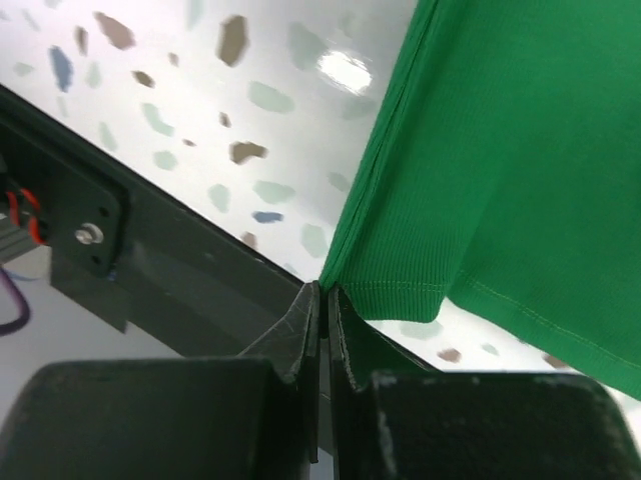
the point at column 355, row 239 distance to camera (millimetres): 146
the point at column 19, row 273 z distance from camera (millimetres): 290
deeper of the point at column 358, row 219 and the point at column 297, row 242: point at column 297, row 242
relative depth the point at column 31, row 128 wrt the point at column 585, row 373 (millimetres): 50
distance camera to the point at column 470, row 187 (millimetres): 146
range the point at column 358, row 219 to the point at column 31, row 128 (millimetres): 204
